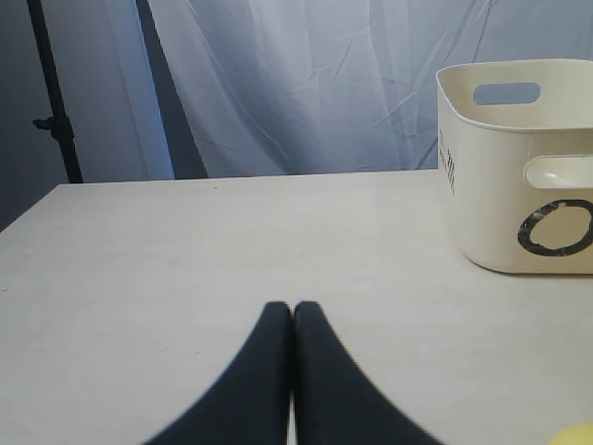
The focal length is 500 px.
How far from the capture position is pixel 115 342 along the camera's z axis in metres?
0.426

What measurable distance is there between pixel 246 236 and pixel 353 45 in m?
0.375

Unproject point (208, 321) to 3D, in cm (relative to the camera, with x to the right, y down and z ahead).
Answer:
(-7.7, 8.7, 43.9)

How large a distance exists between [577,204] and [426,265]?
0.457ft

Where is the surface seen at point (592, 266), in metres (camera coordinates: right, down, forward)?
(0.254, 0.037, 0.438)

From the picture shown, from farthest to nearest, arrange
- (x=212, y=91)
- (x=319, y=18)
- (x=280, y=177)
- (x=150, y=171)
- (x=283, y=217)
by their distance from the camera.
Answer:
(x=150, y=171), (x=212, y=91), (x=319, y=18), (x=280, y=177), (x=283, y=217)

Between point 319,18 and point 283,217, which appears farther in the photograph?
point 319,18

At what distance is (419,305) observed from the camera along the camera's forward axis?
0.436 metres

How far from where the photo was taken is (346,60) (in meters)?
0.771

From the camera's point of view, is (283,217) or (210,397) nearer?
(210,397)

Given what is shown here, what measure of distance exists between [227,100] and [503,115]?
0.475 meters

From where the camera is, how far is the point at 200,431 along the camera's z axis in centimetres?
6.8

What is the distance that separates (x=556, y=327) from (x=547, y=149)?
139 mm

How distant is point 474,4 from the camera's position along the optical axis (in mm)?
701

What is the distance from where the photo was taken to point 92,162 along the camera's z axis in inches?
40.28

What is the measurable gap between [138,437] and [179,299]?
147 mm

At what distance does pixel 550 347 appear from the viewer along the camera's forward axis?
38.4 centimetres

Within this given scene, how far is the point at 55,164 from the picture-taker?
92.2cm

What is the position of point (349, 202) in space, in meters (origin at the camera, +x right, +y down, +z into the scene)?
(0.065, -0.025, 0.617)

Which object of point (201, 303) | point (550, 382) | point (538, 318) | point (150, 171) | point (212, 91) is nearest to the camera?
point (550, 382)

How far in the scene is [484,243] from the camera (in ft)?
1.477

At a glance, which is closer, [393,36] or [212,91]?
[393,36]

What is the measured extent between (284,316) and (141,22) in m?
0.941
